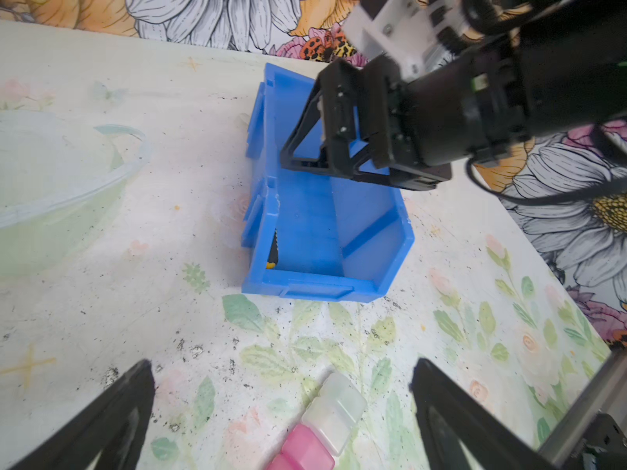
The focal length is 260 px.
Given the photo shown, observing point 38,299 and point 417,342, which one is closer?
point 38,299

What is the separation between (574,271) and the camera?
1.853ft

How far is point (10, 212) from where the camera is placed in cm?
21.8

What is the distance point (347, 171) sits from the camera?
171 mm

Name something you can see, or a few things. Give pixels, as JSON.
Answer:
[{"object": "clear plastic bowl", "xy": [20, 195]}]

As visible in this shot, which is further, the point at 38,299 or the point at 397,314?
the point at 397,314

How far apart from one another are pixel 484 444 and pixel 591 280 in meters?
0.68

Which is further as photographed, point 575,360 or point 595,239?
point 595,239

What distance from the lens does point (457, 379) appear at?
13.52 inches

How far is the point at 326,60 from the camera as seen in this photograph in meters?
0.60

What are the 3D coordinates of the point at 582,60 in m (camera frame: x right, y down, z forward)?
(0.121, -0.075, 0.131)

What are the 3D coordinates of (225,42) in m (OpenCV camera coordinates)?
(-0.166, -0.338, 0.473)

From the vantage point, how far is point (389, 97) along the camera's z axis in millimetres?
161

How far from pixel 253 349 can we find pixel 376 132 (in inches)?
8.40

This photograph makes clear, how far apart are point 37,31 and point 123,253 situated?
350mm

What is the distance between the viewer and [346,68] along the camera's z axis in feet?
0.54

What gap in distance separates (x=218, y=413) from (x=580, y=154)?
752mm

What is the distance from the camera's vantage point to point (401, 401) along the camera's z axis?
0.982 feet
